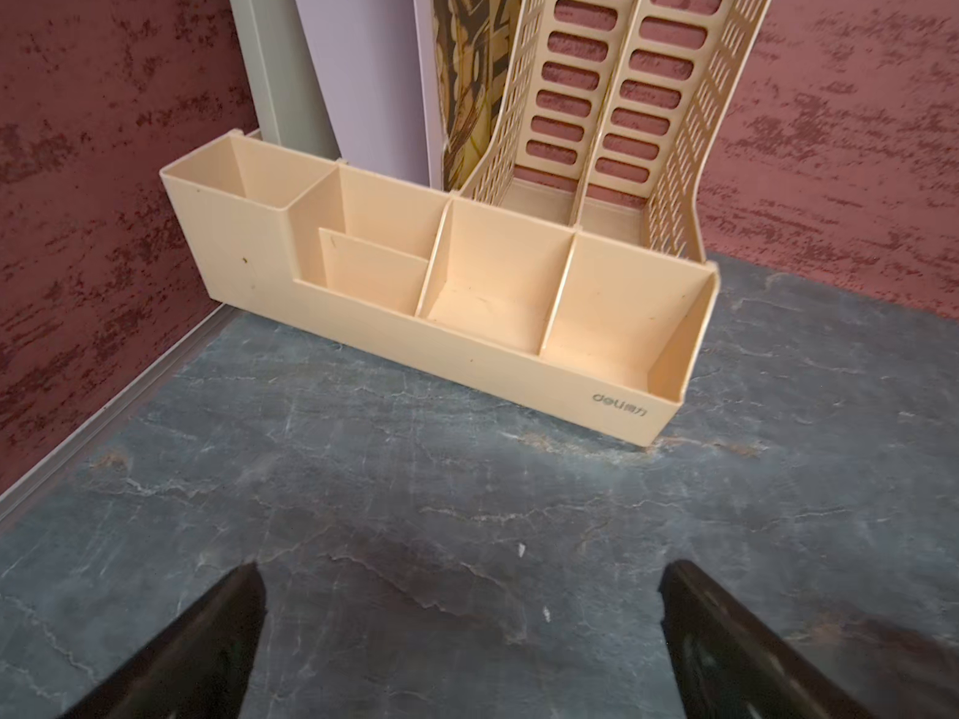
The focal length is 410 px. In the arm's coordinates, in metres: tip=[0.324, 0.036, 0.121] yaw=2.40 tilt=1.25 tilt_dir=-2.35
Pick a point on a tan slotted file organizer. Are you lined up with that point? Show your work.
Tan slotted file organizer: at (541, 294)
Spot straight below the gripper: (427, 675)
Error right in the image ~ 0.064 m
Error up in the image ~ 0.190 m
Image right, in the arm's axes = (cos(yaw), sin(yaw)) = (cos(2.40), sin(2.40)) = (-0.737, 0.675)
Image up, in the arm's axes = (-sin(yaw), cos(yaw)) = (-0.675, -0.737)
Move = error right * image right + error up * image up = 0.064 * (-0.737, 0.675) + 0.190 * (-0.675, -0.737) = (-0.175, -0.097) m
New position = tip + move = (0.324, 0.036) + (-0.175, -0.097) = (0.149, -0.061) m
Length of the move = sqrt((-0.175)**2 + (-0.097)**2) = 0.200 m
Lined up (within 0.02 m)? 0.200 >= 0.02, so no
